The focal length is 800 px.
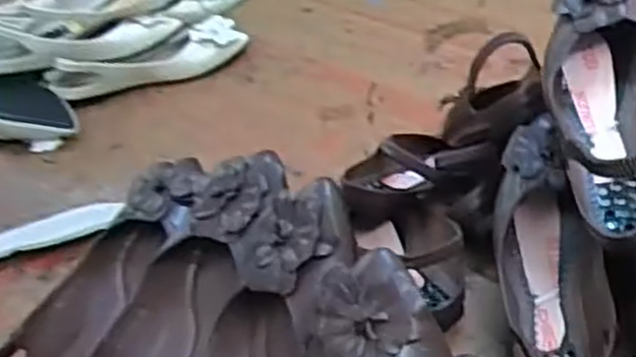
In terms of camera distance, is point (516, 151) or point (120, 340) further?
point (516, 151)

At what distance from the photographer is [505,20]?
1.277 meters

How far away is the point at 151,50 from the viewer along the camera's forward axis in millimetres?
1281

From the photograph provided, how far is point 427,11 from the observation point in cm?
135.1

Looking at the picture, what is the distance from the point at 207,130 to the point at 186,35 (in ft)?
0.705

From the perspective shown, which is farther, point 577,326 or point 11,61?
point 11,61

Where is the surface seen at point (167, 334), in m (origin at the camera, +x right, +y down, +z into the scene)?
(-0.100, 0.107, 0.571)

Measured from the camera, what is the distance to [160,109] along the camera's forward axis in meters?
1.224

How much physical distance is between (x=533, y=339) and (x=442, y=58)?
0.647m

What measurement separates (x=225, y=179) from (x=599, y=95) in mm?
295

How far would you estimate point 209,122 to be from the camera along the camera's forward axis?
3.799 ft

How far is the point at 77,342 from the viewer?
666mm

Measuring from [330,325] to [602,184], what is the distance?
0.258 meters

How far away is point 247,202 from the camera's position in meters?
0.552

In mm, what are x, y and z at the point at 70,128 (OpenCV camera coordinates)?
(-341, -67, 1242)

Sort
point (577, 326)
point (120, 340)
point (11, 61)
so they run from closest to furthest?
point (120, 340) → point (577, 326) → point (11, 61)

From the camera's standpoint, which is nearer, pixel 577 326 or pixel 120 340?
pixel 120 340

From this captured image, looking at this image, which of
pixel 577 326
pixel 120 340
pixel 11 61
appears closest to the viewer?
pixel 120 340

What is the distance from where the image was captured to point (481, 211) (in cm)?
75.0

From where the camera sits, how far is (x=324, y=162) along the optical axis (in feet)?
3.311

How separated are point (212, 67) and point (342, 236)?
33.49 inches

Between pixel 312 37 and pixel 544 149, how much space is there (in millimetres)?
739

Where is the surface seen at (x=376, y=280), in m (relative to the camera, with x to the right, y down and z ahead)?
(0.030, 0.052, 0.410)
